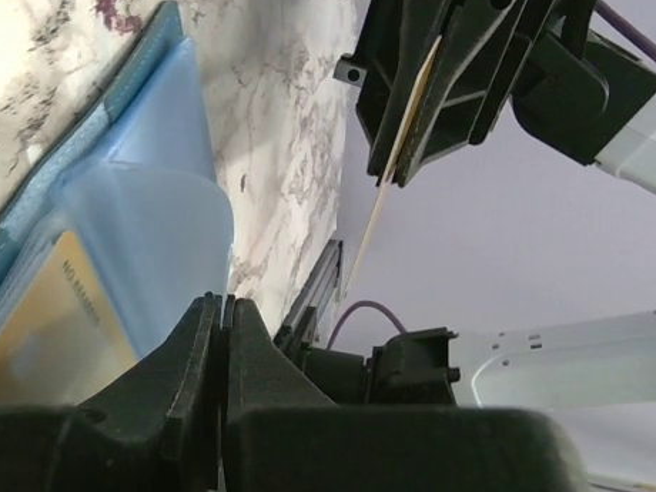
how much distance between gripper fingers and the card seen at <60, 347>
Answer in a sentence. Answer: The distance from the fingertips to the card seen at <60, 347> is 1.7 in.
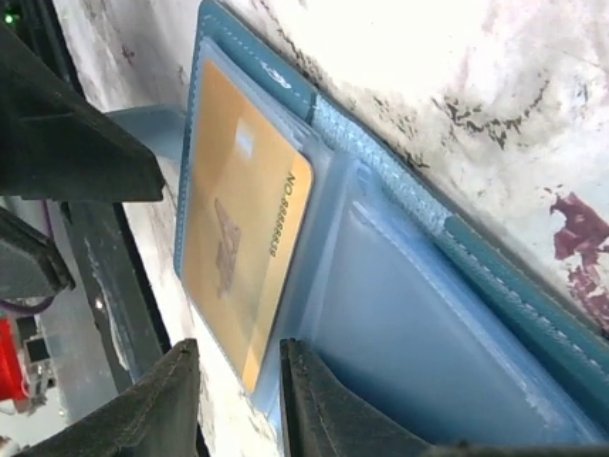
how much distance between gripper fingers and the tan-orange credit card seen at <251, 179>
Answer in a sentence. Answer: The distance from the fingertips to the tan-orange credit card seen at <251, 179> is 1.8 in.
